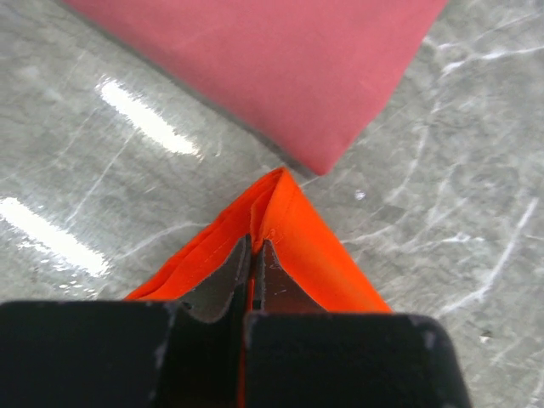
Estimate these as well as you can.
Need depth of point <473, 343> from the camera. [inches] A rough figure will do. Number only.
11
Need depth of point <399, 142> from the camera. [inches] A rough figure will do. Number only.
9
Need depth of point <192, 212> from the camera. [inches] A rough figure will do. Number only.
8
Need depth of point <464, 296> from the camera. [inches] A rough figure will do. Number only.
11
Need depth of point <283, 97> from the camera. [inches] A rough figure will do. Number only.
7
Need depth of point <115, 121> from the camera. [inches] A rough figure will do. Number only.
7
